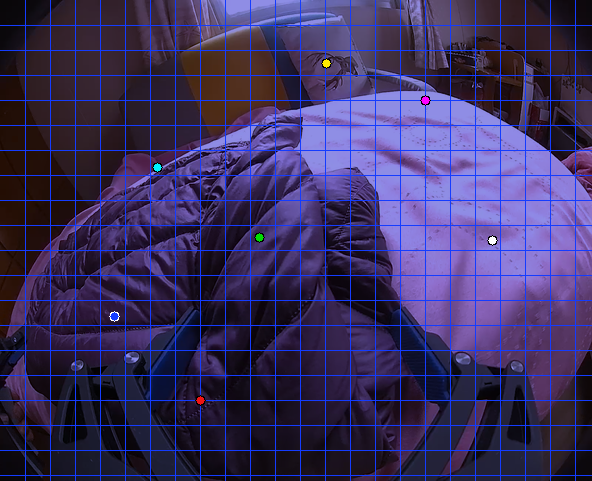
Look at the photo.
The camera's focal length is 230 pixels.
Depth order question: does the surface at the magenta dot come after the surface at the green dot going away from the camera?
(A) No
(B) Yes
(B) Yes
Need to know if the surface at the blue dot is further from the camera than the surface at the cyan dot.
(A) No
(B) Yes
(A) No
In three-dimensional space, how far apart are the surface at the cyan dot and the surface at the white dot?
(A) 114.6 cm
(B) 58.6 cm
(A) 114.6 cm
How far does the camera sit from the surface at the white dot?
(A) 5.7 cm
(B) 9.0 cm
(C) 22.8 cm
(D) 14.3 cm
(D) 14.3 cm
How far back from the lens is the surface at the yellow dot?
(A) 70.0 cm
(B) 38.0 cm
(A) 70.0 cm
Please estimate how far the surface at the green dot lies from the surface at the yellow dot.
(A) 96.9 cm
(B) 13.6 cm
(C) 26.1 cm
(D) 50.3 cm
(A) 96.9 cm
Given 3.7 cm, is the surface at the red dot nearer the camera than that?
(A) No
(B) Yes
(A) No
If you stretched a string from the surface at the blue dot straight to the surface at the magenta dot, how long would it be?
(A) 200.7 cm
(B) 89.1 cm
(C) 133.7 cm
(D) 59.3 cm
(D) 59.3 cm
